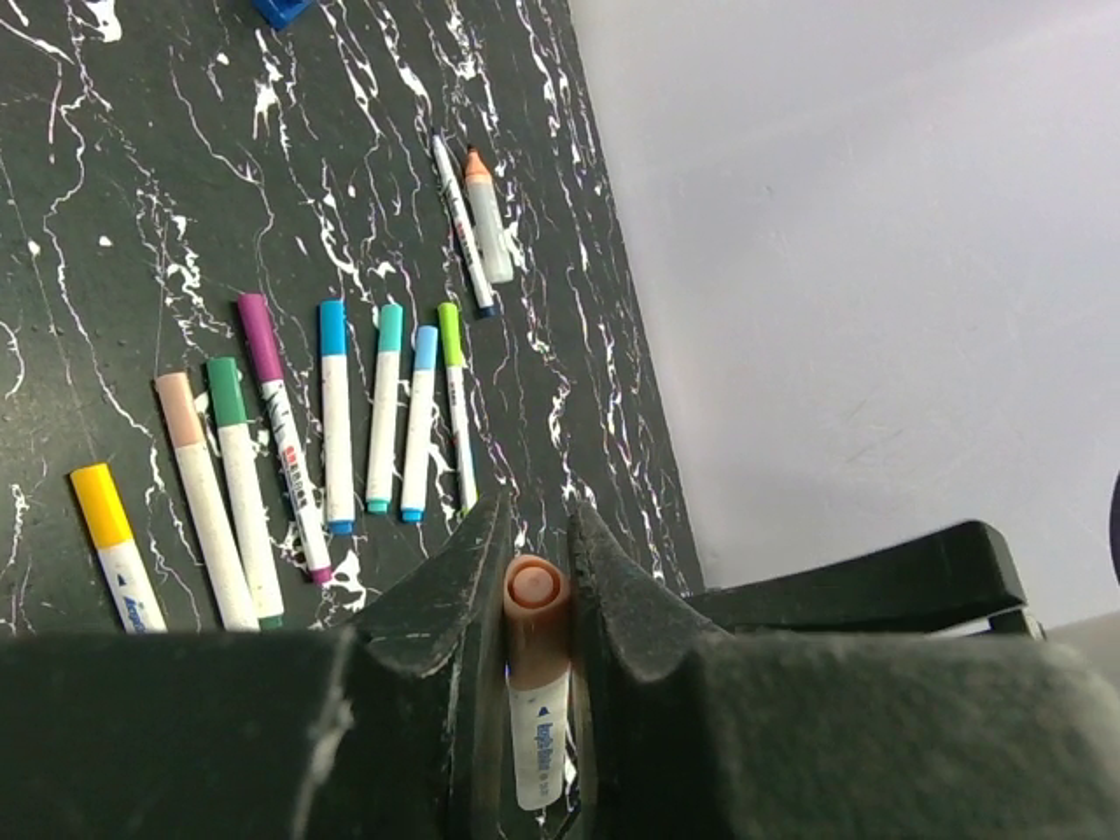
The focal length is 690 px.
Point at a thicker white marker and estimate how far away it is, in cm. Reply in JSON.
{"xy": [422, 410], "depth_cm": 41.1}
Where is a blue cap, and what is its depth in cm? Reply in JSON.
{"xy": [333, 310], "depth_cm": 36.2}
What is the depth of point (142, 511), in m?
0.27
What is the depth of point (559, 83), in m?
0.67
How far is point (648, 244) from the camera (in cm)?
77.6
